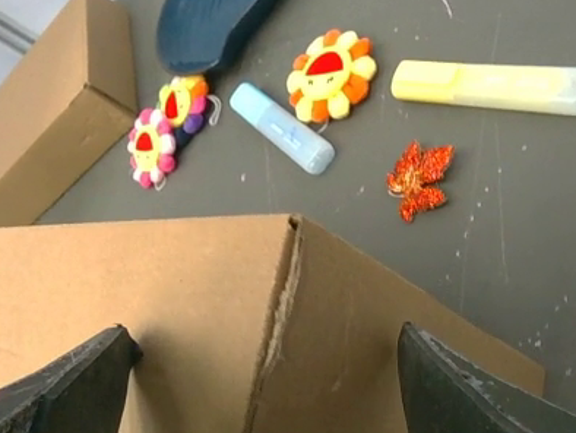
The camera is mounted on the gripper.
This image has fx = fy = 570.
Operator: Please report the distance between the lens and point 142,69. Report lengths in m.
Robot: 0.615
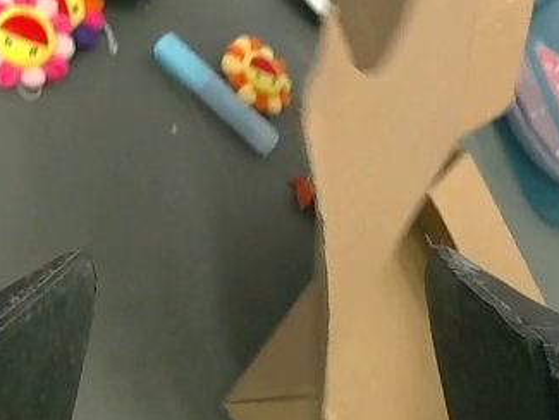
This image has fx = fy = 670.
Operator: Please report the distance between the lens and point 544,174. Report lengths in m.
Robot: 0.746
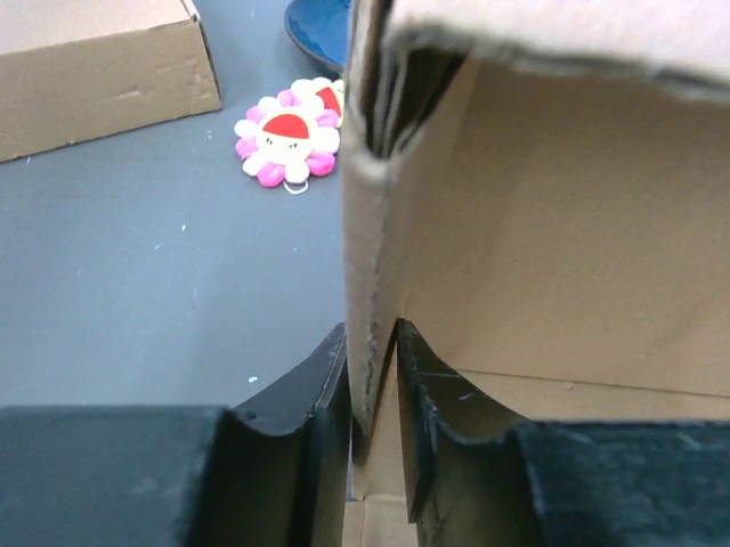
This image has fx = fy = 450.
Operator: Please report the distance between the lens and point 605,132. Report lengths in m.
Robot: 0.110
